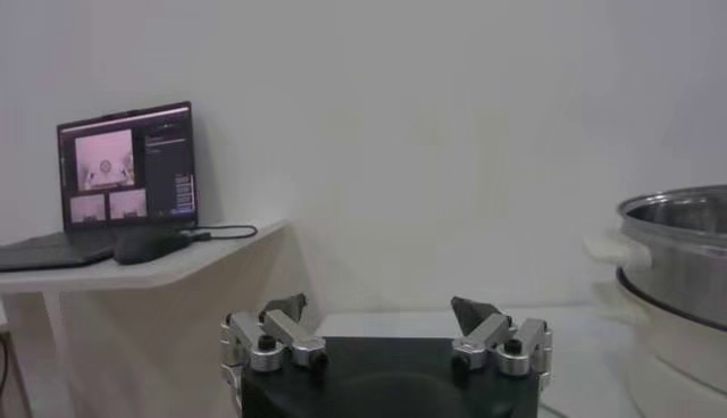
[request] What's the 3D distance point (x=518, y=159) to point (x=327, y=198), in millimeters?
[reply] 360 millimetres.
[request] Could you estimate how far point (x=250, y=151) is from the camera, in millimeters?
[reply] 769 millimetres.
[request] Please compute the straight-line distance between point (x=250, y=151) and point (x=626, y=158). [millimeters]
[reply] 685 millimetres.
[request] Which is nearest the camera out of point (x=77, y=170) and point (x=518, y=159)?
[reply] Point (x=518, y=159).
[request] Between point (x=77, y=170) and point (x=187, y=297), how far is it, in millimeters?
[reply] 385 millimetres.
